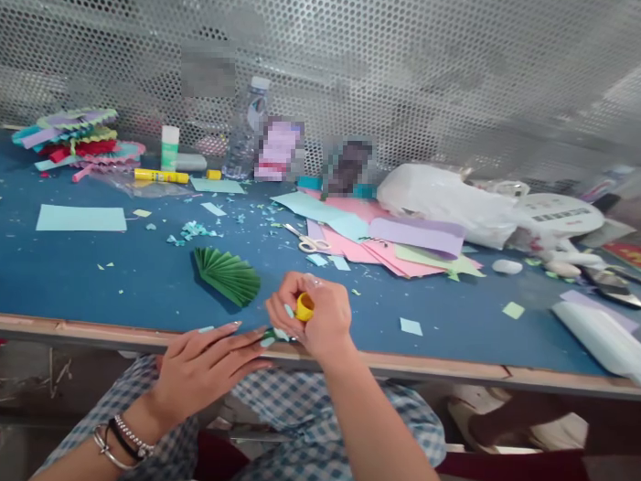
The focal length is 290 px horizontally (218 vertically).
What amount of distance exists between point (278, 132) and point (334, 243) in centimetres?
35.6

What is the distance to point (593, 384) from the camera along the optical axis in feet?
1.461

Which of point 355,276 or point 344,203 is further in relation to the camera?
point 344,203

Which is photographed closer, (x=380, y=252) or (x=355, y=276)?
(x=355, y=276)

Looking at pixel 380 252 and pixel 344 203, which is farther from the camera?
pixel 344 203

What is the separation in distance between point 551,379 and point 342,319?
362 millimetres

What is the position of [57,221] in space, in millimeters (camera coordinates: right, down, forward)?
(-345, -38, 313)

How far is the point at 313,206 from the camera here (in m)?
0.643

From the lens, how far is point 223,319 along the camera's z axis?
278 mm

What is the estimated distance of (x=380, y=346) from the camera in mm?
336

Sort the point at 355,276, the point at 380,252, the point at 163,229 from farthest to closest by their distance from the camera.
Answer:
the point at 380,252 > the point at 355,276 > the point at 163,229

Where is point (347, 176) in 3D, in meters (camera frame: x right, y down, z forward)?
(0.052, -0.185, 0.717)

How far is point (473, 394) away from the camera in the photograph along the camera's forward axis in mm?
1503

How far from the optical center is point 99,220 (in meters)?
0.347

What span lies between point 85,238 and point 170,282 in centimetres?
14.5

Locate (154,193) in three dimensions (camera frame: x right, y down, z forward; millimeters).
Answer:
(-287, -112, 465)

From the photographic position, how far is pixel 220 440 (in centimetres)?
73.5

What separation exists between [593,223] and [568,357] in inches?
18.72

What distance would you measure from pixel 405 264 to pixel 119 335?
455mm

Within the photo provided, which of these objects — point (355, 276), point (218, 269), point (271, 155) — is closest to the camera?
point (218, 269)

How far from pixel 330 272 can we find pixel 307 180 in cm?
43.3

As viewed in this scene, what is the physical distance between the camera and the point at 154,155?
63.9cm

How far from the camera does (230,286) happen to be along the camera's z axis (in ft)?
1.017
